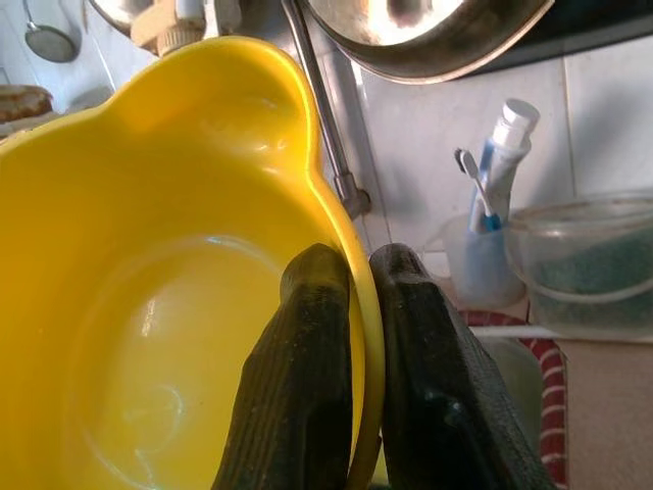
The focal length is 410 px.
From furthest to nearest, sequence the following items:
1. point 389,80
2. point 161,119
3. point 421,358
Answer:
point 389,80 → point 161,119 → point 421,358

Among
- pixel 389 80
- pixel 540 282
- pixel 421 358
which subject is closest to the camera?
pixel 421 358

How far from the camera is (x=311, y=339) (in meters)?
0.06

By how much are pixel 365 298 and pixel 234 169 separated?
0.07 meters

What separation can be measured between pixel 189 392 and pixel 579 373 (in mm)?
279

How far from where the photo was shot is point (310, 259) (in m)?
0.08

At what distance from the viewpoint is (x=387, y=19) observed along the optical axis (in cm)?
32.9

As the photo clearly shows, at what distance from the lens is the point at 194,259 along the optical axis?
135 mm

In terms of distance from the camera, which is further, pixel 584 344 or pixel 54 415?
pixel 584 344

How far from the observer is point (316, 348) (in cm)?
6.1

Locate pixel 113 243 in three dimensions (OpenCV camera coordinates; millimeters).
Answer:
(-69, 2, 136)

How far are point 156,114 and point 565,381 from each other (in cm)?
30.8

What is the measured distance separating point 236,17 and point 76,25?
1.514 feet

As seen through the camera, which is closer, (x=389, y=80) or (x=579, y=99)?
(x=579, y=99)

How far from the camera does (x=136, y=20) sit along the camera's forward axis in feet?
0.94

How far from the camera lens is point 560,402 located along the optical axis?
0.882 ft

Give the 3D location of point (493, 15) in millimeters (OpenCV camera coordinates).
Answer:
(124, -160, 293)

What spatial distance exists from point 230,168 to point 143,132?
0.98 inches

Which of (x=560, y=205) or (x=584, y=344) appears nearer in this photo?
(x=584, y=344)

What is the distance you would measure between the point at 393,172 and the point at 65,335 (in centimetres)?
37.1

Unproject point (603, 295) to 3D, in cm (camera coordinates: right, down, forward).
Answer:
(19.9, 4.1, 28.5)

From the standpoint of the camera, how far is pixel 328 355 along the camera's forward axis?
6.0 cm

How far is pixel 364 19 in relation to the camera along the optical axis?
0.34 m
